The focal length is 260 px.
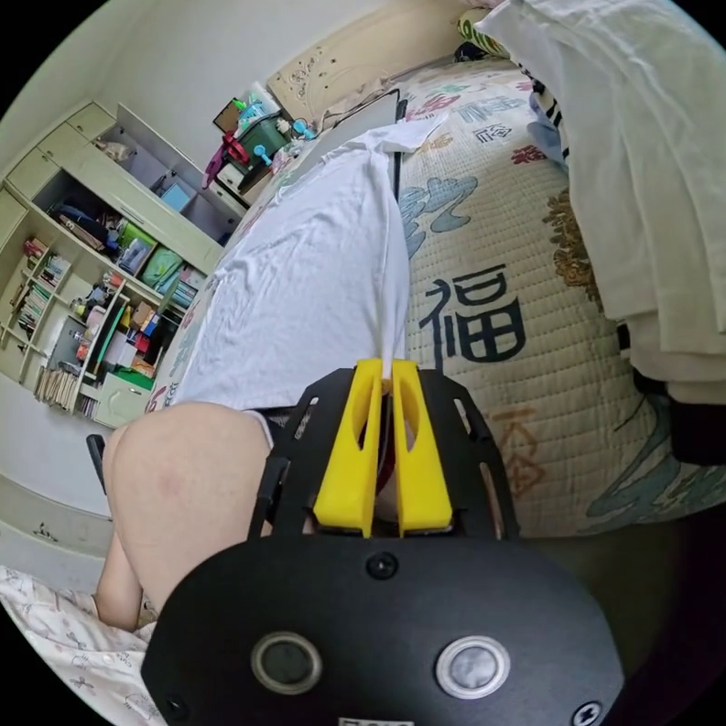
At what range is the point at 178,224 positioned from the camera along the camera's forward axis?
12.341ft

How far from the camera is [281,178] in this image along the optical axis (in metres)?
1.863

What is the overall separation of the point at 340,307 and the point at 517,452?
1.202ft

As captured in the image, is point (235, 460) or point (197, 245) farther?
point (197, 245)

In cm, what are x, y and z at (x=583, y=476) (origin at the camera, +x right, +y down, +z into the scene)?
(23.4, 12.2, 20.0)

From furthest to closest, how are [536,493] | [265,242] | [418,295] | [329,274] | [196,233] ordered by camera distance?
[196,233]
[265,242]
[329,274]
[418,295]
[536,493]

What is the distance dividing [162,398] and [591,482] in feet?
5.027

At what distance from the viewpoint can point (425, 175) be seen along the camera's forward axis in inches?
22.36

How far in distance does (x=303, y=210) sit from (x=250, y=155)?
3543mm

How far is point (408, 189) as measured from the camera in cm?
57.5

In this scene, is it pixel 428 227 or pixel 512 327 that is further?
pixel 428 227

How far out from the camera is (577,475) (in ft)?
0.673

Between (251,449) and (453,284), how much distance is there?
38.9 cm

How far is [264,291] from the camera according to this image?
70.4 centimetres

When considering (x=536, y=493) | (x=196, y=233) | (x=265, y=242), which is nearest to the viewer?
(x=536, y=493)

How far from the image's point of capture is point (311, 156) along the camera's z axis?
5.104 feet

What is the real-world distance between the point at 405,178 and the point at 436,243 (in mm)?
342

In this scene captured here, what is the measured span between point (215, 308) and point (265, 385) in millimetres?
687

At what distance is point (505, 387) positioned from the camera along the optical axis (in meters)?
0.280

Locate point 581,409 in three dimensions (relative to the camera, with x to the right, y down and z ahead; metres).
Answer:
(0.238, 0.050, 0.220)

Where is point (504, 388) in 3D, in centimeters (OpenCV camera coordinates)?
(16.8, 3.0, 28.1)

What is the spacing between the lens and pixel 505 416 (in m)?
0.270

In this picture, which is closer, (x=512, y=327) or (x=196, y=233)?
(x=512, y=327)
